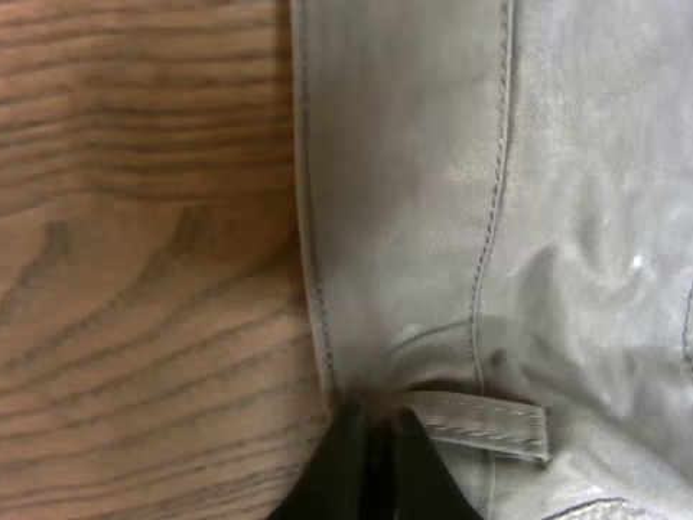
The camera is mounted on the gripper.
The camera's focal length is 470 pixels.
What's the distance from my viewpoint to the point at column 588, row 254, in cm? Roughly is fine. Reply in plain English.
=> The point at column 588, row 254 sits 12 cm from the camera.
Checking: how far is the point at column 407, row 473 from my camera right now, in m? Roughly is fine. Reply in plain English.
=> The distance from the camera to the point at column 407, row 473 is 0.07 m.
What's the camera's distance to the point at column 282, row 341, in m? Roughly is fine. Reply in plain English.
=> The range from the camera to the point at column 282, row 341 is 0.12 m.
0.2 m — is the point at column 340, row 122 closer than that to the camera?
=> Yes
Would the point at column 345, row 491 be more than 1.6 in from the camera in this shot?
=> Yes
